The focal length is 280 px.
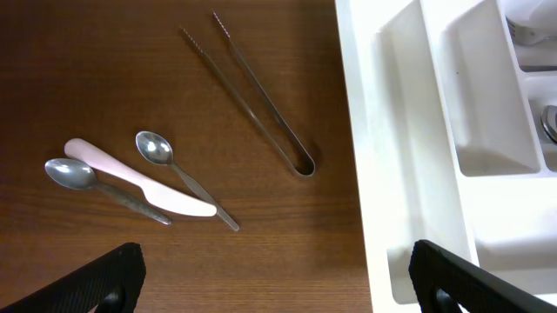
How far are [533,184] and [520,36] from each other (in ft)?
0.639

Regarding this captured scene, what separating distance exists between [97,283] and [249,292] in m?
0.223

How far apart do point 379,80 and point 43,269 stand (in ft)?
1.314

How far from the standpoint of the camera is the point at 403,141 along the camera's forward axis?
1.016 ft

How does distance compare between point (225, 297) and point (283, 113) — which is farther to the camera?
point (283, 113)

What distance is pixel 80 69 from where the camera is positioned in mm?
320

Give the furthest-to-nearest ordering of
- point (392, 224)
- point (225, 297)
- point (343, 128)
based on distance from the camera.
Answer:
point (343, 128), point (392, 224), point (225, 297)

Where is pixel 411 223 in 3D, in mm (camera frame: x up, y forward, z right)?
(-69, 291, 136)

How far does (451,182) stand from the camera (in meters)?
0.260

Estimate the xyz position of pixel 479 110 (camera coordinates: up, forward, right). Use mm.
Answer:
(53, 314, 224)

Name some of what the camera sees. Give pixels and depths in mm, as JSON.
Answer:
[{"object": "pale pink knife", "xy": [136, 177], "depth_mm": 290}]

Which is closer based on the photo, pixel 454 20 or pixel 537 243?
pixel 537 243

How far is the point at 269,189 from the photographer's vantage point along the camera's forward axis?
0.966 feet

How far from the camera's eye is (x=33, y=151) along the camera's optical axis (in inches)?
11.67

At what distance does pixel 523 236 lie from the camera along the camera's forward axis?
0.952ft

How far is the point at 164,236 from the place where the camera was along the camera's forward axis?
28.1 cm

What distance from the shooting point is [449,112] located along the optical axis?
32.0 centimetres

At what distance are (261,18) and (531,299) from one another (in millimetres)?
353
